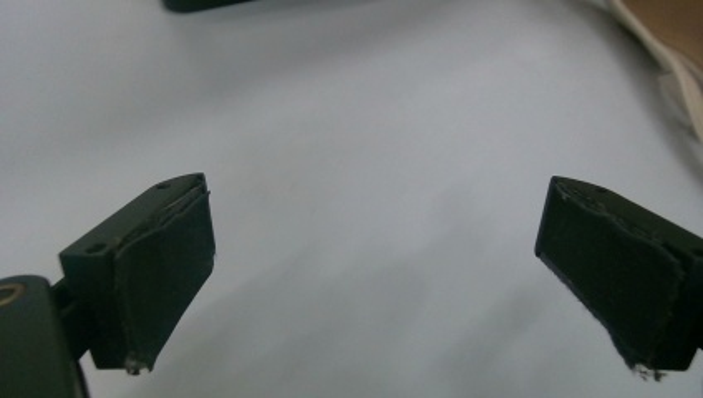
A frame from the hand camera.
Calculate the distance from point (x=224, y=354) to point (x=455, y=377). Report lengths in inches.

2.9 inches.

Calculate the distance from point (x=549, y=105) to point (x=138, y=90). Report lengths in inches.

8.1 inches.

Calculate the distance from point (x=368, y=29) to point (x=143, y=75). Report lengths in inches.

4.9 inches.

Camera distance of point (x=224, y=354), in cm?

11.2 centimetres.

